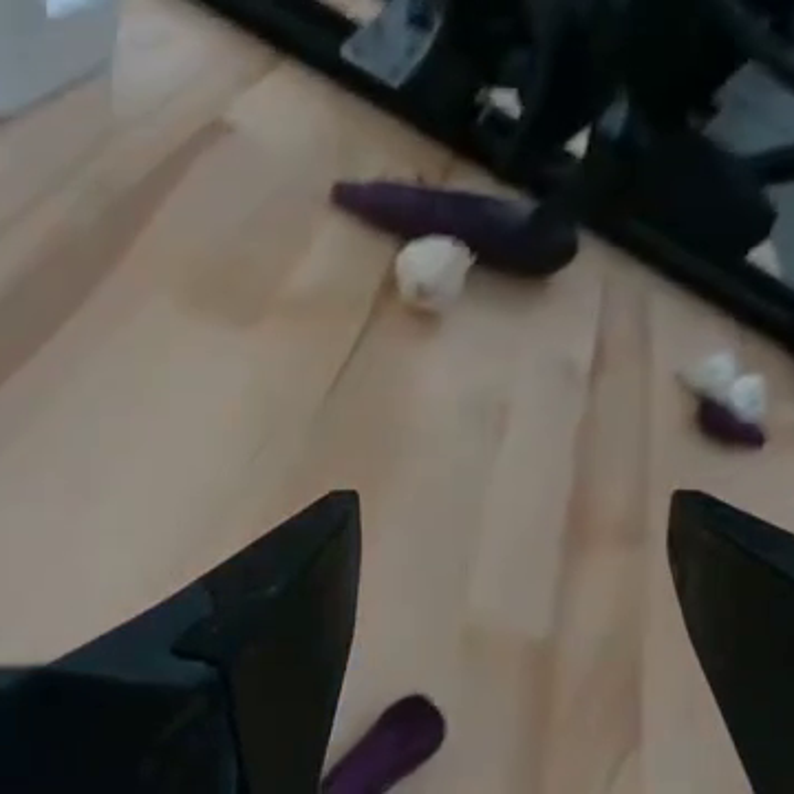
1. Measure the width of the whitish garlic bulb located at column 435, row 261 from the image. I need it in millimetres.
39 millimetres
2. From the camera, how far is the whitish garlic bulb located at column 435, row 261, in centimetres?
39.3 centimetres
